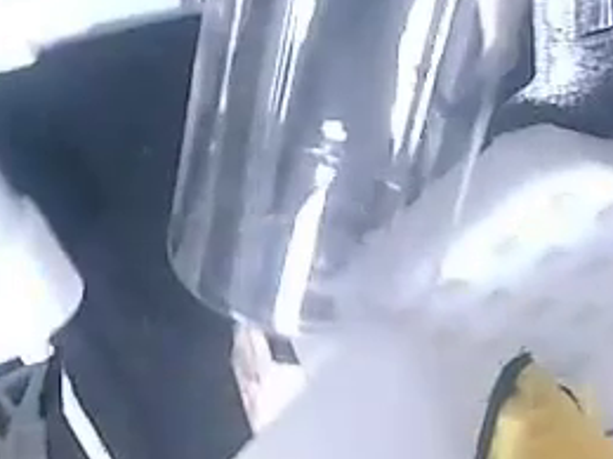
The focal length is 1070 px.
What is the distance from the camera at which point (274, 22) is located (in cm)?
15.2

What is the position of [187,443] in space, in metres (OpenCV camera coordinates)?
(-0.024, 0.043, 0.211)

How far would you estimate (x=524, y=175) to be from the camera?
7.44 inches

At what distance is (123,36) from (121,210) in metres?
0.031

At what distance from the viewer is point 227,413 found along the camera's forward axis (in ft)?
0.689

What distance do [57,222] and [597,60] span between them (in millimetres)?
97

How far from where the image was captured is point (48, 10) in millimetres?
143

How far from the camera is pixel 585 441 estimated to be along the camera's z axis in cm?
12.2

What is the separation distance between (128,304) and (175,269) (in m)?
0.021

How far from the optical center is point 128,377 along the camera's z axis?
201 millimetres

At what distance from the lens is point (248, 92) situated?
15.8 centimetres

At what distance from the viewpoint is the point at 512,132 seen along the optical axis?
195mm

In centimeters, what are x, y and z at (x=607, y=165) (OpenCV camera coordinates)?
(5.0, -1.1, 18.8)

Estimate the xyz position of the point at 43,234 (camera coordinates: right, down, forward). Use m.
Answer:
(-0.043, 0.001, 0.172)

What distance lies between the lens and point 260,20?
0.153 meters
